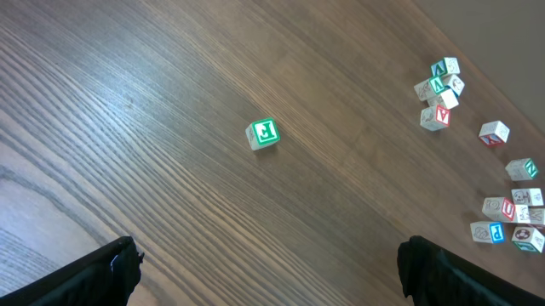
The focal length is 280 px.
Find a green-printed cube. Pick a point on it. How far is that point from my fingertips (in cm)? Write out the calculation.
Where the fingertips would meet: at (270, 251), depth: about 9.5 cm
Green-printed cube: at (261, 131), depth: about 33.2 cm
Ahead = object depth - fingertip depth = 33.2 - 9.5 = 23.7 cm
Right of the fingertips: about -1.2 cm
Down from the fingertips: about -6.0 cm
Straight-line distance = sqrt(ahead^2 + right^2 + down^2) = sqrt(23.7^2 + (-1.2)^2 + (-6.0)^2) = 24.5 cm
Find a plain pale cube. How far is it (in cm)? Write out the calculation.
Position in the image: (529, 239)
Opposite edges: (527, 251), (530, 227)
Apparent span = sqrt((530 - 527)^2 + (251 - 227)^2) = 24 px
Real span: about 4.1 cm
Depth = focal length * real span / apparent span = 280 * 4.1 / 24 = 47.8 cm
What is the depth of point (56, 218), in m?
0.276
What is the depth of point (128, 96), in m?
0.319
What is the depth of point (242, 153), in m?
0.351
